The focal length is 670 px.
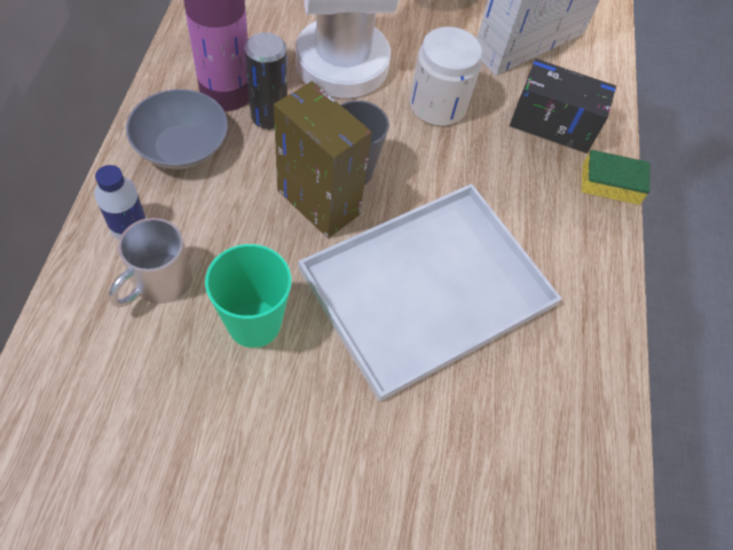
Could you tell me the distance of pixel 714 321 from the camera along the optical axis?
1.815 meters

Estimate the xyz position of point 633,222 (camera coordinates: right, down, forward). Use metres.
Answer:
(0.373, -0.073, 0.937)

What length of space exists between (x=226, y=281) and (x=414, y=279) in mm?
240

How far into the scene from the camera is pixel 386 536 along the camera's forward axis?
70.5cm

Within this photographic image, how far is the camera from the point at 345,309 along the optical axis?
0.827 meters

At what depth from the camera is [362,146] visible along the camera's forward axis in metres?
0.764

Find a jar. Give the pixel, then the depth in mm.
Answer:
[444, 76], 908 mm

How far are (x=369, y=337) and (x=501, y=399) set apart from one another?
17.2cm

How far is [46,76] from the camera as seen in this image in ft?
3.622

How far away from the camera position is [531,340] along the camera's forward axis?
2.732ft

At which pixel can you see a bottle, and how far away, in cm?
(117, 199), 78.3 cm

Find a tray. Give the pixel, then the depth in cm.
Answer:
[426,289], 85.2 cm

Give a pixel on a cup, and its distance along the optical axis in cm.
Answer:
(250,292), 80.6 cm

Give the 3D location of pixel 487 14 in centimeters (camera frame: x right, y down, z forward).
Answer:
(18.1, -39.0, 100.3)

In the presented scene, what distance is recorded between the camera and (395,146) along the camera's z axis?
966 mm

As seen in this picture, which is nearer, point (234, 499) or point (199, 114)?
point (234, 499)

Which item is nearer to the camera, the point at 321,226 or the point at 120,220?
the point at 120,220

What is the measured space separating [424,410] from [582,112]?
0.474 metres

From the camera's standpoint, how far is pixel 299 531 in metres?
0.700

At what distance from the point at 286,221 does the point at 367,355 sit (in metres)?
0.215

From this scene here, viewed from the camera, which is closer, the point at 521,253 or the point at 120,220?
the point at 120,220
